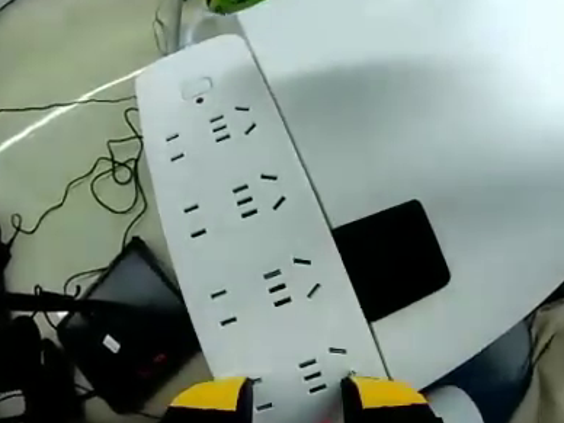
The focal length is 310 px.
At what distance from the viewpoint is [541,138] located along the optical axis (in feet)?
0.597

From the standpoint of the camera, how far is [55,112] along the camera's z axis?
101.9cm

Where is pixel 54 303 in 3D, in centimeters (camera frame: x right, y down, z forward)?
(-47.7, 17.7, 48.5)

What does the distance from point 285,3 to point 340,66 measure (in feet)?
0.270

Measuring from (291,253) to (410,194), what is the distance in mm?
76

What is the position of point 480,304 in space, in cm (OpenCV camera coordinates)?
(11.2, 5.0, 14.0)

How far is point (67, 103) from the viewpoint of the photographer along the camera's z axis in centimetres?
103.0

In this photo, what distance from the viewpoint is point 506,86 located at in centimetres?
19.6

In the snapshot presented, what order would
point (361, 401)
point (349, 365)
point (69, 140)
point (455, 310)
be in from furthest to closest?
point (69, 140) > point (455, 310) > point (349, 365) > point (361, 401)

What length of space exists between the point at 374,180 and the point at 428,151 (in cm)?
4.3

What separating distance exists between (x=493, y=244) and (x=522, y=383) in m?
0.262

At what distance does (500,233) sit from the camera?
153mm

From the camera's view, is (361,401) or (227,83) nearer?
(361,401)

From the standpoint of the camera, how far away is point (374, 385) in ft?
0.283

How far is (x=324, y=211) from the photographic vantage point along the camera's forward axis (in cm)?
15.3

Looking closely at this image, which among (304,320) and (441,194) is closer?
(304,320)

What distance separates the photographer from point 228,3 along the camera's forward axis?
0.107m
